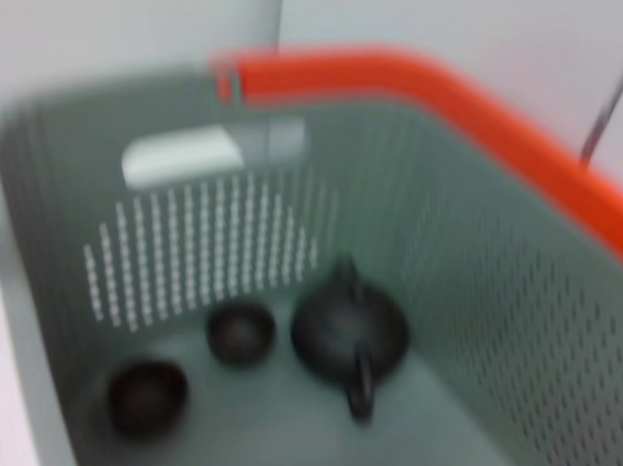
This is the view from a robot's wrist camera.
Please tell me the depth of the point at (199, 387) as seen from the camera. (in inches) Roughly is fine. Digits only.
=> 17
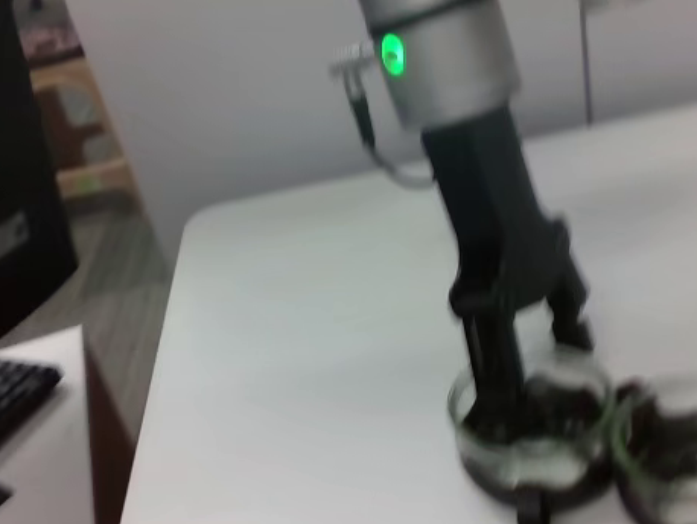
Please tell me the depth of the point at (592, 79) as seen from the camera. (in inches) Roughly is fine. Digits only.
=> 30
